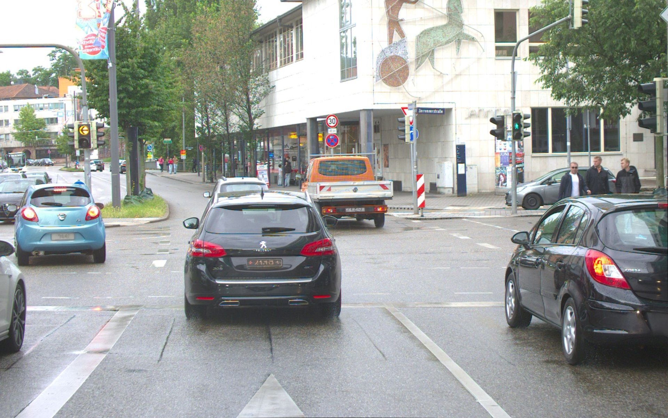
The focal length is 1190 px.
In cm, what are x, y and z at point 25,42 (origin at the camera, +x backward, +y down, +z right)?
(-3678, -497, -944)

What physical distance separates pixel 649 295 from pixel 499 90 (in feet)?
140

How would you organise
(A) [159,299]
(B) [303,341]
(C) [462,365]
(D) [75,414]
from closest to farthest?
(D) [75,414] < (C) [462,365] < (B) [303,341] < (A) [159,299]

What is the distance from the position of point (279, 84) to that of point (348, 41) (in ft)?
75.7

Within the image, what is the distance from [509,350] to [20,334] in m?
4.52

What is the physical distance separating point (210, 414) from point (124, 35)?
3392 cm

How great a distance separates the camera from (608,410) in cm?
835

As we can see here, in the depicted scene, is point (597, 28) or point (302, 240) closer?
point (302, 240)

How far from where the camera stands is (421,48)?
166 ft

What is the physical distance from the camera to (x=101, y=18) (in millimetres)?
40261

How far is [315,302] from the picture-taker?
12.6 metres

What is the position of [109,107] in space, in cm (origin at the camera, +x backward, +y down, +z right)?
(-4308, -349, -805)

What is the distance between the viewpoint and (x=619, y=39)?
126 ft

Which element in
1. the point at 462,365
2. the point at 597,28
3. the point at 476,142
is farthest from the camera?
the point at 476,142

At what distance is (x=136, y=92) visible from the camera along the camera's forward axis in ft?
141

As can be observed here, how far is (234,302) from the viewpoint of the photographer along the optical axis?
12.4 meters

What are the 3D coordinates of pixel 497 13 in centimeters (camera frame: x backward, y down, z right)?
(-5131, -815, 713)

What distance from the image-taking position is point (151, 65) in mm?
43843

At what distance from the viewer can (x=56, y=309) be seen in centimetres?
1480

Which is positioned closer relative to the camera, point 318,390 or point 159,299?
point 318,390

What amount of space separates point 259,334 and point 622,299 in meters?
4.28

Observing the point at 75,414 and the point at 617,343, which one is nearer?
the point at 75,414

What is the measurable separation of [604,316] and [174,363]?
372 centimetres
